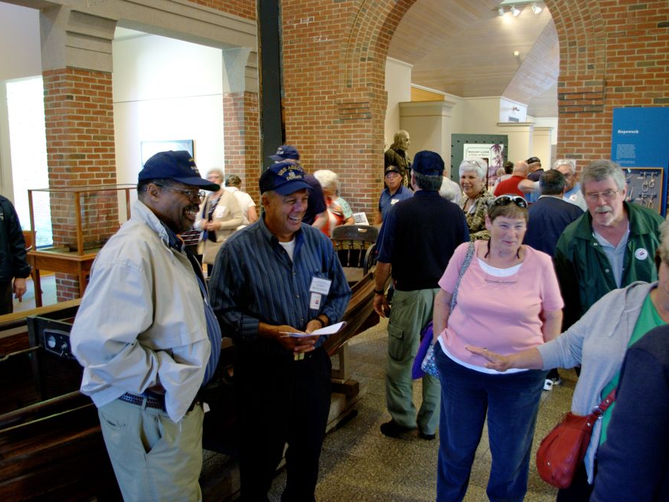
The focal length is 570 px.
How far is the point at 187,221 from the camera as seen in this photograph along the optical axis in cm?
203

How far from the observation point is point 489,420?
2419mm

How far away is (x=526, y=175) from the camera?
305 inches

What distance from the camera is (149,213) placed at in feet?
6.27

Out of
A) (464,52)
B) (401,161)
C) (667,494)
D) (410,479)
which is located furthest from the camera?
(464,52)

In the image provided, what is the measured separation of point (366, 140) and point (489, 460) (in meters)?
6.09

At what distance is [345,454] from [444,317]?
1.31m

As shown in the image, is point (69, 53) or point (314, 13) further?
point (314, 13)

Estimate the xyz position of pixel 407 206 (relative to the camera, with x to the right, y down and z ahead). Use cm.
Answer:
(43, -27, 339)

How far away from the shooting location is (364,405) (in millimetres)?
4153

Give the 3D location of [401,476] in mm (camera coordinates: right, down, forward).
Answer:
(376, 1260, 3204)

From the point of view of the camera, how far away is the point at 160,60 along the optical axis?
10779 mm

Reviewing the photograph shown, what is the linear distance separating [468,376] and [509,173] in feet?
32.6

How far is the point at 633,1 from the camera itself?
6.75 m

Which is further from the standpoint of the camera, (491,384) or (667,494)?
(491,384)

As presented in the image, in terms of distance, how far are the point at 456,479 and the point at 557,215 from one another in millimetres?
2264

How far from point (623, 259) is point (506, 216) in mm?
797

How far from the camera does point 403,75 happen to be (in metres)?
11.9

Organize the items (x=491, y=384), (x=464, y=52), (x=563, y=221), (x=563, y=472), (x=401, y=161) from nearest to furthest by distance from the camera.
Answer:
(x=563, y=472) < (x=491, y=384) < (x=563, y=221) < (x=401, y=161) < (x=464, y=52)

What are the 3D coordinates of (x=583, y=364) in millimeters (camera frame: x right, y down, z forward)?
(725, 332, 1662)

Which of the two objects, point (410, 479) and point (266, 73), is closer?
point (266, 73)

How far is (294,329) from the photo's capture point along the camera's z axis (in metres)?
2.36

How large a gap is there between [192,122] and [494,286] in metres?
9.06
